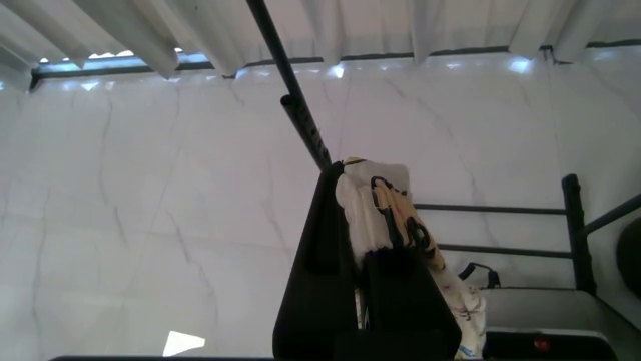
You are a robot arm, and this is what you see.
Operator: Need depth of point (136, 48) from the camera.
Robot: Approximately 1.60 m.
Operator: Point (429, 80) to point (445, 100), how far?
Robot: Approximately 0.12 m.
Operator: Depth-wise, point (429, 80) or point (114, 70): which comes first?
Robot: Point (429, 80).
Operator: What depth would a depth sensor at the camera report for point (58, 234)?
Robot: Approximately 1.54 m.
